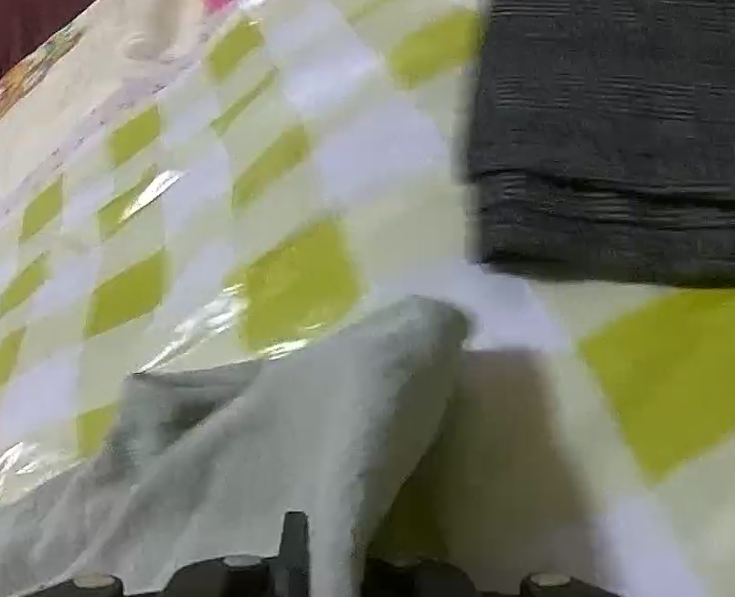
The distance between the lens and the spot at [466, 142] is 9.8 in.
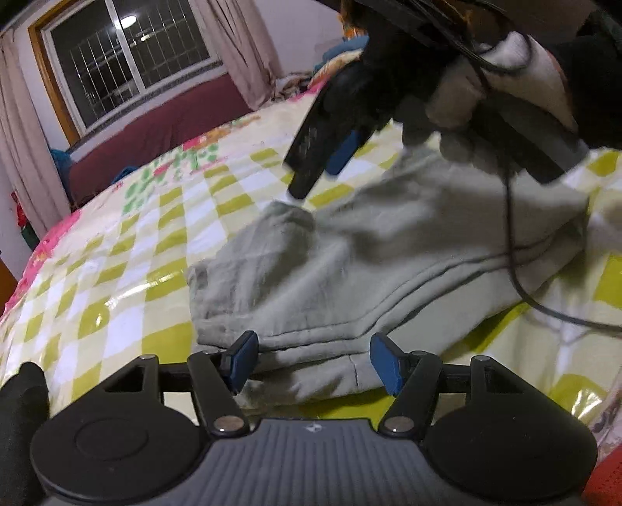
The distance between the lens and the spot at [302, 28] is 69.5 in.
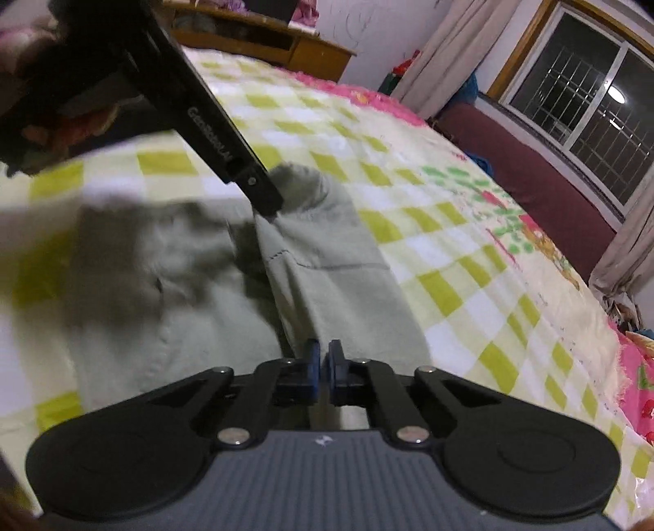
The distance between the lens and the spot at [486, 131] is 70.1 in.
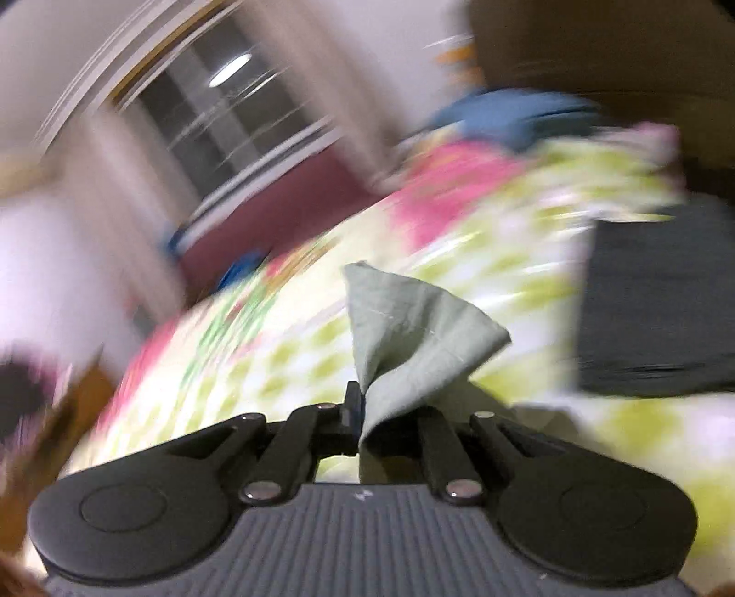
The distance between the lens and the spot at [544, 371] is 12.1 in.
